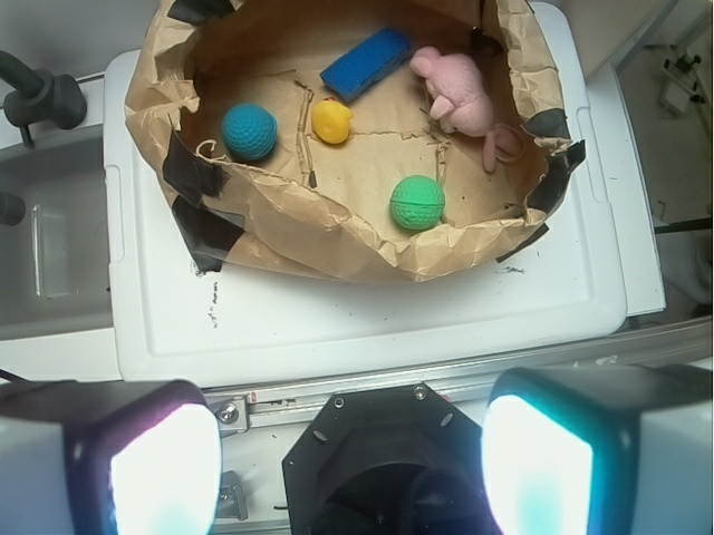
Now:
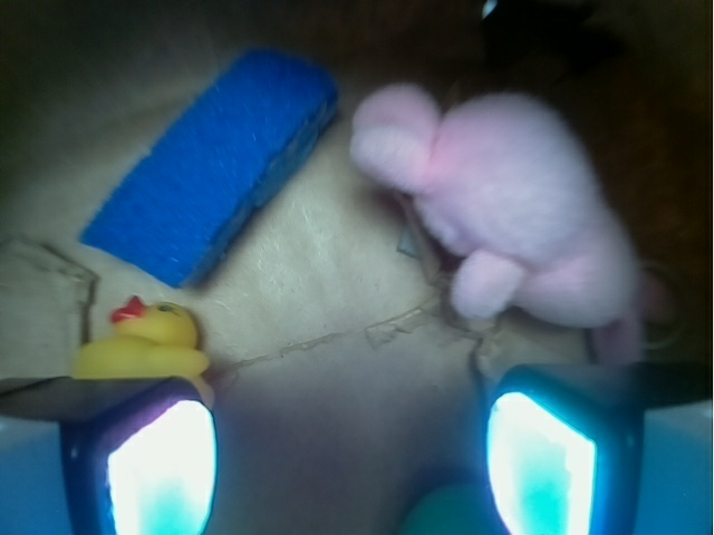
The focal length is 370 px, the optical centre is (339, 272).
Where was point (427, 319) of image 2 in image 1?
[424, 134]
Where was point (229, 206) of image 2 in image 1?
[368, 74]
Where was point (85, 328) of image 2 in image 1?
[306, 108]
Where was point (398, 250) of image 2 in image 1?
[420, 108]
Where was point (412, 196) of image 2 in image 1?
[425, 78]
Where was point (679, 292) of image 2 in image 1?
[522, 140]
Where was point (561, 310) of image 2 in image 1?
[463, 121]
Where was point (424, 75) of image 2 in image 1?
[446, 48]
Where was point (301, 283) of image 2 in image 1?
[383, 111]
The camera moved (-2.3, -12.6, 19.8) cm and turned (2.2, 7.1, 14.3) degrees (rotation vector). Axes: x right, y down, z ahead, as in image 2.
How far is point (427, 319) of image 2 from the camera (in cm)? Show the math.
In image 1: (424, 134)
Lens distortion: small
Without the rotation = (424, 134) rotated by (-2.2, -7.1, -14.3) degrees = (343, 141)
Shift in y = 141 - 319 = -178 px
Pixels from centre = 141 - 272 = -131 px
Depth = (focal length * move down - pixels from centre * move ahead) / shift = (370 * (-12.6) - (-131) * 19.8) / (-178) = (-4662 - (-2593.8)) / (-178) = -2068.2 / (-178) = 11.6 cm
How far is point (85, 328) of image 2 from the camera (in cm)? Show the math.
In image 1: (306, 108)
Lens distortion: too large to triangulate
Estimated depth ~ 10.2 cm
